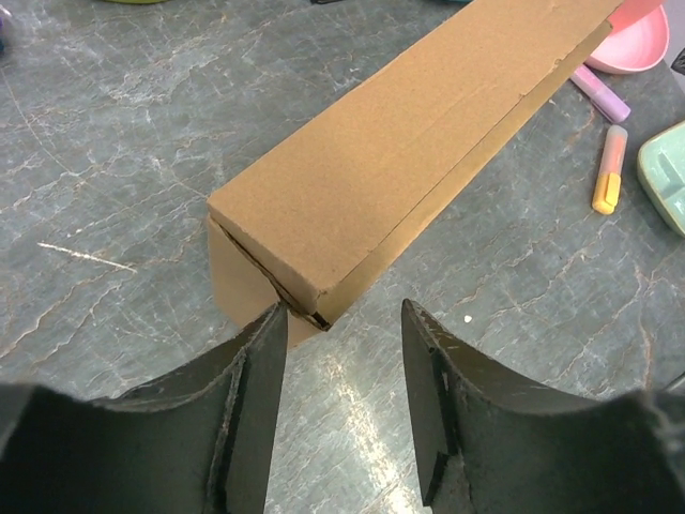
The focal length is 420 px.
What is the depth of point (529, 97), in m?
0.183
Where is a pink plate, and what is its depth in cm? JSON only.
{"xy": [634, 48], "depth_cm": 52.6}
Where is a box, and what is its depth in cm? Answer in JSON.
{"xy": [353, 186], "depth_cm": 15.2}
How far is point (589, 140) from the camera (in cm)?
48.2
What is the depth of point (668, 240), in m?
0.475
